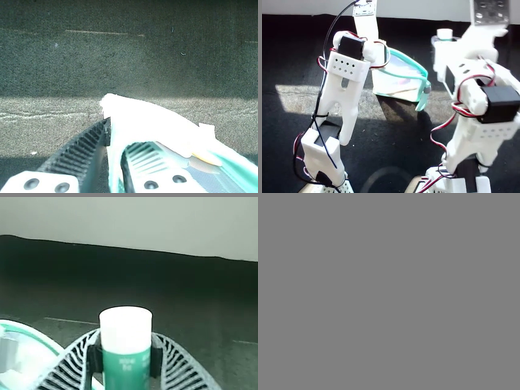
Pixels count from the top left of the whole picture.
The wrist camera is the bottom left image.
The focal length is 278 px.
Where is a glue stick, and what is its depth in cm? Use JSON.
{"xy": [127, 384], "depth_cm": 11.8}
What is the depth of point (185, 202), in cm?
42.1
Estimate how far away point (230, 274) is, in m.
0.50
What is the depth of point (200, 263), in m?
0.52
